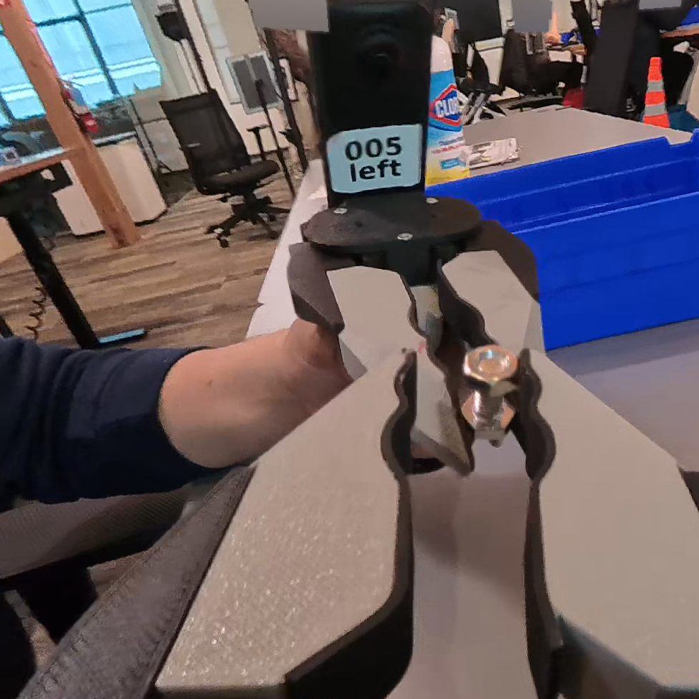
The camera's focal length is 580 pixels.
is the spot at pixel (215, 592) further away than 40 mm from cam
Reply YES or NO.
YES
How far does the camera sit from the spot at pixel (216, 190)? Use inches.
174.5 in
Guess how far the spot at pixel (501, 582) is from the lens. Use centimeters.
25.6 cm
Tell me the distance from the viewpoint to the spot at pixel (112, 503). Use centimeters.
53.8 cm
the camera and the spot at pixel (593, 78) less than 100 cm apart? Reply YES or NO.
NO
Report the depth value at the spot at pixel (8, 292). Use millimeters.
4732 mm
